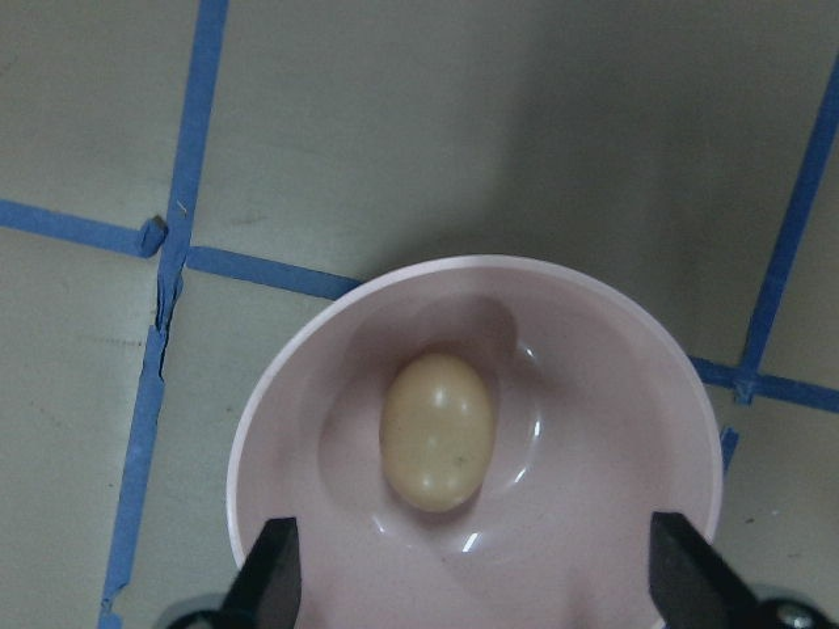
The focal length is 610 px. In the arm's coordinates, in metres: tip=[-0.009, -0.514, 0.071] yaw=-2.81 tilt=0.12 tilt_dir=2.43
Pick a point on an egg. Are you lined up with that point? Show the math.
Egg: pixel (437, 429)
Where the gripper would land: (452, 462)
Gap right in the image ≈ -0.006 m
Gap up in the image ≈ 0.011 m
Image right, in the arm's axes = (cos(yaw), sin(yaw)) = (cos(-2.81), sin(-2.81)) = (-0.946, -0.326)
Image up, in the arm's axes = (-sin(yaw), cos(yaw)) = (0.326, -0.946)
Move = gap right × image right + gap up × image up = -0.006 × (-0.946, -0.326) + 0.011 × (0.326, -0.946) = (0.009, -0.008) m
New position = tip + move = (-0.009, -0.514) + (0.009, -0.008) = (0.000, -0.522) m
Distance to move = √(0.009² + (-0.008)²) = 0.012 m
Lined up (within 0.02 m)? 0.012 < 0.02, so yes
